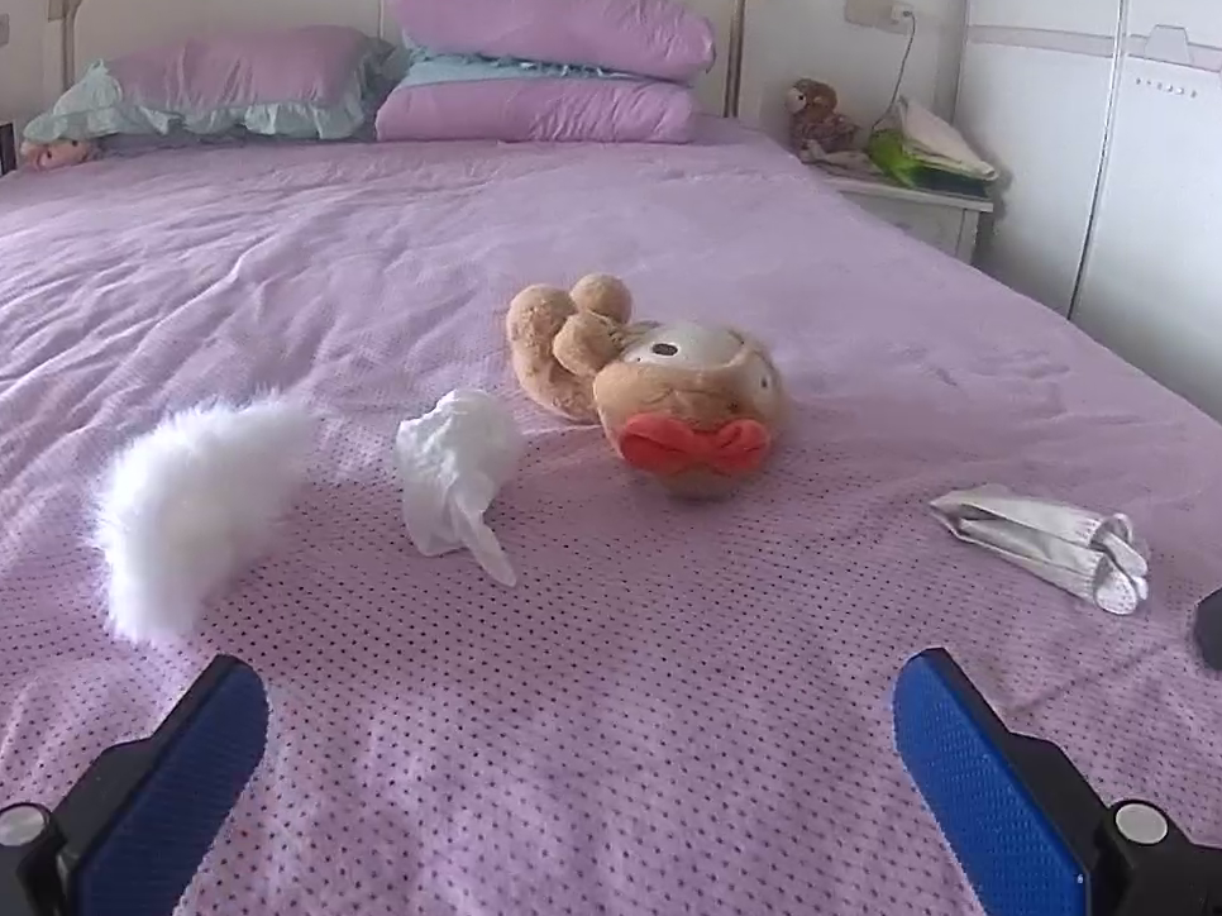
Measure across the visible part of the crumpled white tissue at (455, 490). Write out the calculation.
Actual span ≈ 5.7 cm
Edge pixels: (451, 552), (464, 389)
Span in the image = sqrt((464 - 451)^2 + (552 - 389)^2) = 164 px
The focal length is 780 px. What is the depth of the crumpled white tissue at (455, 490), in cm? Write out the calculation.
Distance from the camera = focal length * actual span / span in the image = 780 * 5.7 / 164 = 27.1 cm
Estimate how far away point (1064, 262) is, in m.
1.406
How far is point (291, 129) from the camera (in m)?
1.309
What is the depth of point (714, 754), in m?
0.186
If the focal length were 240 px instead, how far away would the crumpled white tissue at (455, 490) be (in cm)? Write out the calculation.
Distance from the camera = focal length * actual span / span in the image = 240 * 5.7 / 164 = 8.3 cm
